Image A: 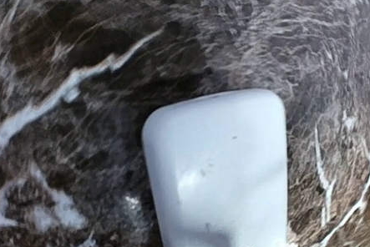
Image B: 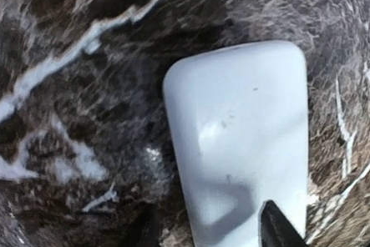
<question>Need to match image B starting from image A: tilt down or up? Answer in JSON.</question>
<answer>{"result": "down"}</answer>
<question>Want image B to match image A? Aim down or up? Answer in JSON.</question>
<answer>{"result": "up"}</answer>
